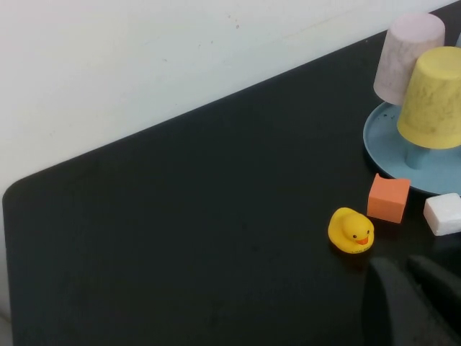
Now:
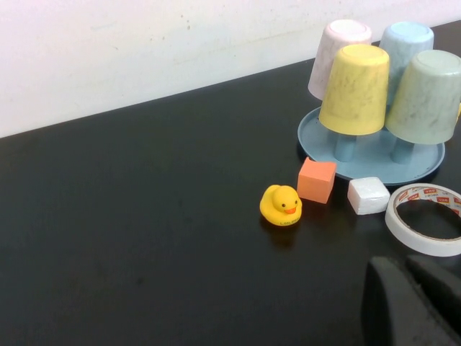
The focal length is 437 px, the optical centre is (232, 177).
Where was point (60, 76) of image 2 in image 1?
[114, 95]
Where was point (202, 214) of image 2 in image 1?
[269, 242]
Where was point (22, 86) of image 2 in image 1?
[79, 111]
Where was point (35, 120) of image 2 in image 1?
[95, 139]
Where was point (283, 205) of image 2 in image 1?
[354, 236]
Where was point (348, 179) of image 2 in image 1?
[424, 194]
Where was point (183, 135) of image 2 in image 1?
[241, 146]
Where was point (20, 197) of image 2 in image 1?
[91, 230]
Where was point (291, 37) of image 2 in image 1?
[348, 17]
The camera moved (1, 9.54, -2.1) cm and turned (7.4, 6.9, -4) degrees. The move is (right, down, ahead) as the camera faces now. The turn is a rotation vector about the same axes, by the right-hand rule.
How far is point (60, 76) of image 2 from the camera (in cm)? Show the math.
In image 1: (114, 95)
Lens distortion: small
Without the rotation = (114, 95) rotated by (-7.4, -6.9, 4) degrees = (62, 140)
Shift in y = 140 - 76 = 64 px
Pixels from centre = 140 - 177 = -37 px
Depth = (focal length * move down - pixels from centre * move ahead) / shift = (437 * 9.54 - (-37) * (-2.1)) / 64 = (4168.98 - 77.7) / 64 = 4091.28 / 64 = 63.9 cm
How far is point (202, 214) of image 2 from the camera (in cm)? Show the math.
In image 1: (269, 242)
Lens distortion: small
Without the rotation = (269, 242) rotated by (-7.4, -6.9, 4) degrees = (210, 302)
Shift in y = 302 - 214 = 88 px
Pixels from centre = 302 - 177 = 125 px
Depth = (focal length * move down - pixels from centre * move ahead) / shift = (437 * 9.54 - 125 * (-2.1)) / 88 = (4168.98 - (-262.5)) / 88 = 4431.48 / 88 = 50.4 cm
